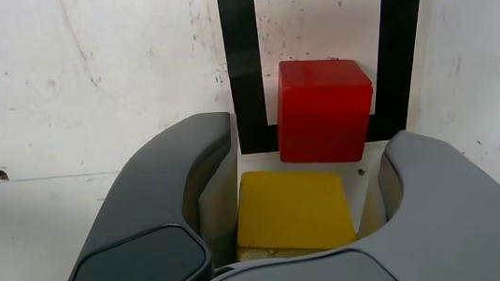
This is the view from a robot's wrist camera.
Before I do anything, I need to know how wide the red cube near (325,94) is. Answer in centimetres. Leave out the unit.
4.0
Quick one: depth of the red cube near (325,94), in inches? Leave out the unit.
6.2
